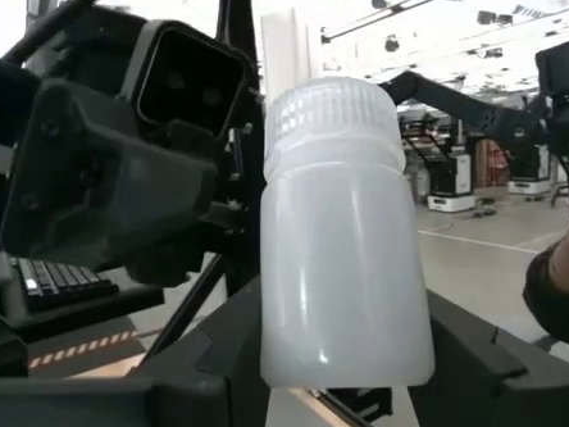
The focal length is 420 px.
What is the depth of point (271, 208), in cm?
8.8
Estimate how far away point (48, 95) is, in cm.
12.4
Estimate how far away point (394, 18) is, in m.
3.901
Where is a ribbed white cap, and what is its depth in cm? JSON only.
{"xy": [332, 114], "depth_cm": 8.9}
